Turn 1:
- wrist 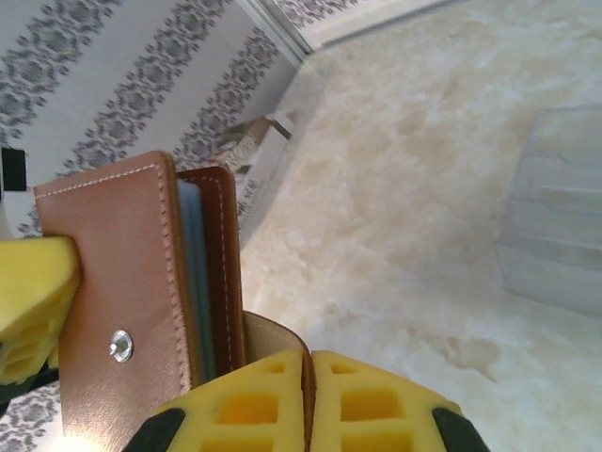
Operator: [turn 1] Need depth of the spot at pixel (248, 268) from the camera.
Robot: 52 centimetres
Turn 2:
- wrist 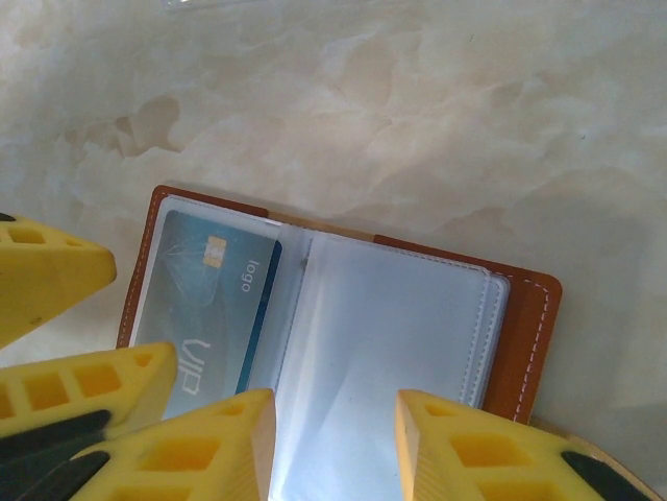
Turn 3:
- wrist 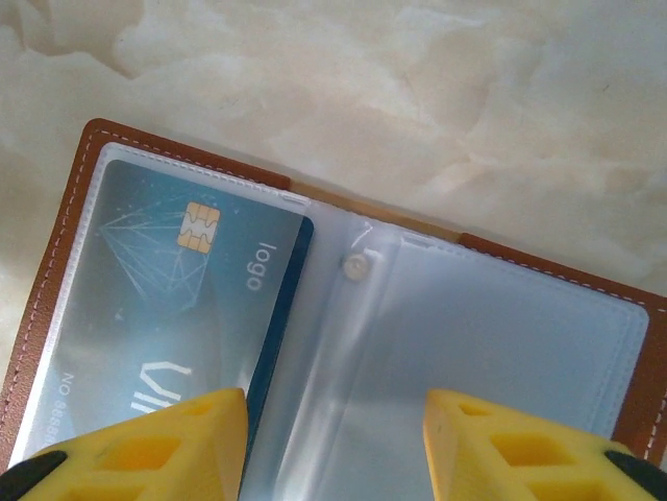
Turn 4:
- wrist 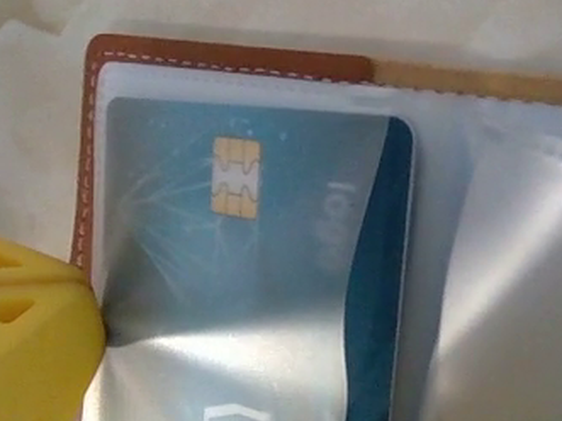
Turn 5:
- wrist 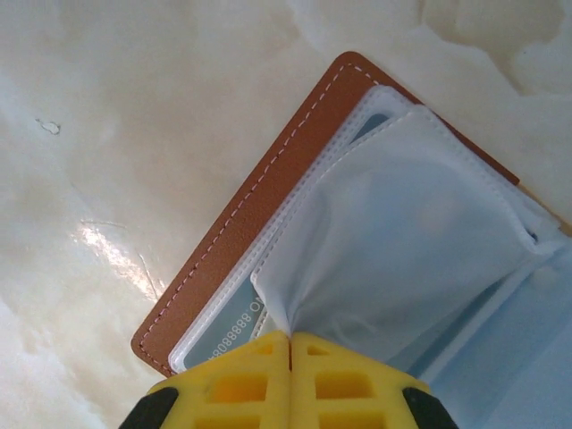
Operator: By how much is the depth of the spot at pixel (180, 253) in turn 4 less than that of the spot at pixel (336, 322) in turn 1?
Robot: 26 centimetres
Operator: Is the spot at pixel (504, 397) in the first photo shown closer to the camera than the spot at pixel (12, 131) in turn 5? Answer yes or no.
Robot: no
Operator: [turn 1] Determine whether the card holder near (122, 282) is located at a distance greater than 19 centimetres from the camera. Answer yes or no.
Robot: no
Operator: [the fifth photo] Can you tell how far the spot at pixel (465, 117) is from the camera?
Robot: 10 centimetres
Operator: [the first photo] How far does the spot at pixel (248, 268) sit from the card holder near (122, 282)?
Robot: 42 centimetres
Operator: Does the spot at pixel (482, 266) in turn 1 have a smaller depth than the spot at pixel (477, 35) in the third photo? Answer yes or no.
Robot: no
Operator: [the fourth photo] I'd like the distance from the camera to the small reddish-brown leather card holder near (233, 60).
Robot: 11 centimetres
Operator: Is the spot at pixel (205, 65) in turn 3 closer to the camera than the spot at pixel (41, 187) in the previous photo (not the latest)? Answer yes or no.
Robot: yes
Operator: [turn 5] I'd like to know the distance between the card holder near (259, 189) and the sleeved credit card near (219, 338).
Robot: 4 centimetres
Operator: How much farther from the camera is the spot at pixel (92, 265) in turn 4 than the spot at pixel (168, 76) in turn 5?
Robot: 2 centimetres
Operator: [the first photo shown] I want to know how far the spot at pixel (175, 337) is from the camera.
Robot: 9 centimetres
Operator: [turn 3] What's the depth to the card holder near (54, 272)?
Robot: 11 centimetres
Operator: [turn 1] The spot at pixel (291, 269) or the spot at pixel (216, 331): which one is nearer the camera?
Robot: the spot at pixel (216, 331)
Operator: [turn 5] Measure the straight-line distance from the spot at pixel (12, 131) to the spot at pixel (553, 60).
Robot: 16 centimetres
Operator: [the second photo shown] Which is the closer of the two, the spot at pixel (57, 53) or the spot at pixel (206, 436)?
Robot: the spot at pixel (206, 436)
